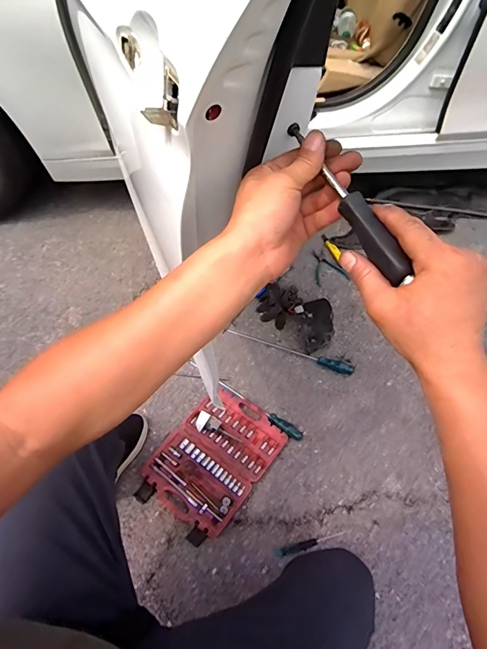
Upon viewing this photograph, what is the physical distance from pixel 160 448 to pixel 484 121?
1.465 metres

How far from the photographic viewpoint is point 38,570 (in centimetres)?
50.3

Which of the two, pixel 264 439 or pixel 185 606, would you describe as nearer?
pixel 185 606

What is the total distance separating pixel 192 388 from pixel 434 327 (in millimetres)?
959

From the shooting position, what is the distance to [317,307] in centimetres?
130.1

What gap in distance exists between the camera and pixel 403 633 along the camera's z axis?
85.2 centimetres

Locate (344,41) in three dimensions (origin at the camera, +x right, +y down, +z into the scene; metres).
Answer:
(0.388, -1.088, 1.516)

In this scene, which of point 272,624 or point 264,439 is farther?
point 264,439

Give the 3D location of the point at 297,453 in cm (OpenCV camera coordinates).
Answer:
(14.2, 34.2, 104.5)

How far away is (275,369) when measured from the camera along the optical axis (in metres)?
1.208

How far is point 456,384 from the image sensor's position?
28.6cm

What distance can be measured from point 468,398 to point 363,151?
1.449 m

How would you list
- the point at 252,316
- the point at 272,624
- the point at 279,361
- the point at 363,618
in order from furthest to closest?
the point at 252,316 → the point at 279,361 → the point at 363,618 → the point at 272,624

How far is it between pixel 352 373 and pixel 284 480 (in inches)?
14.93

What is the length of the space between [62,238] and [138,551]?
123.7 cm

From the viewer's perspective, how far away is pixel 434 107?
1.310 metres

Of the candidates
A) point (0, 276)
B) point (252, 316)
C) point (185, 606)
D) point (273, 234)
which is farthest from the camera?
point (0, 276)

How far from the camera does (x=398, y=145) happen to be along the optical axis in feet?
4.745

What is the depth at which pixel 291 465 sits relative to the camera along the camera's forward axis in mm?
1029

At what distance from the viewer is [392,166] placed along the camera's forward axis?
5.094ft

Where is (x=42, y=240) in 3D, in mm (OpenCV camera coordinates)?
(-814, -340, 1595)

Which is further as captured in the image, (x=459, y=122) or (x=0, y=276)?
(x=0, y=276)

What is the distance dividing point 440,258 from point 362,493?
874 millimetres
